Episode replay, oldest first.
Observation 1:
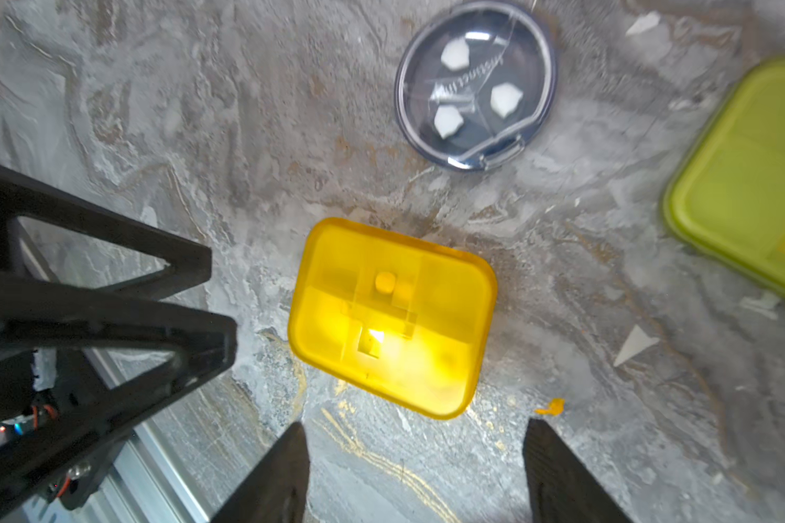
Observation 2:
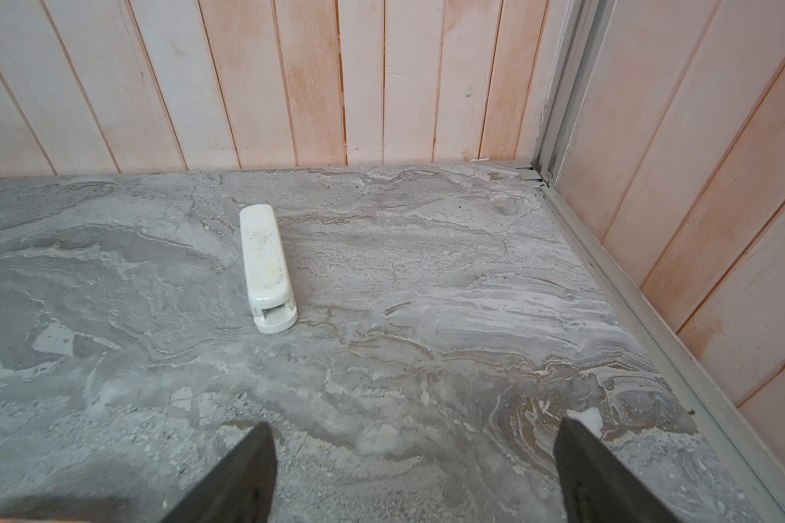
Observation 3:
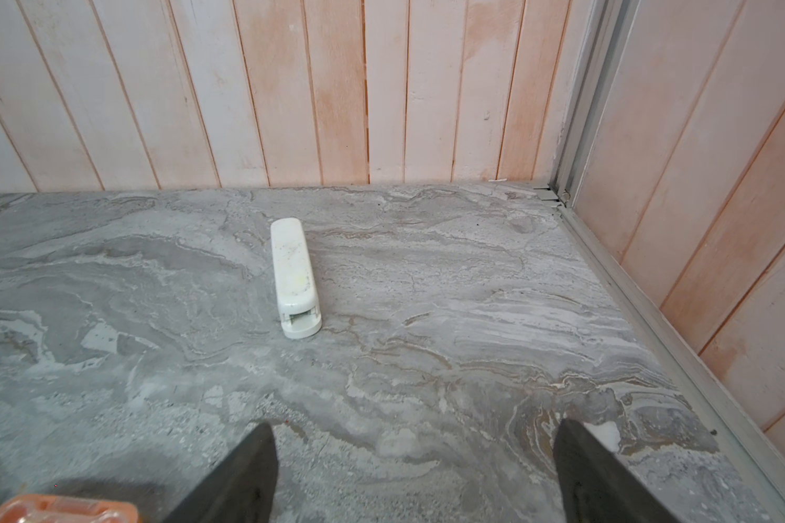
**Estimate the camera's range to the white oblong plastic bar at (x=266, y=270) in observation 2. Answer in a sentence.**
The white oblong plastic bar at (x=266, y=270) in observation 2 is at a depth of 25.8 centimetres.

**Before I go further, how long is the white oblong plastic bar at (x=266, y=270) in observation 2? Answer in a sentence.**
Measured end to end, the white oblong plastic bar at (x=266, y=270) in observation 2 is approximately 11.0 centimetres.

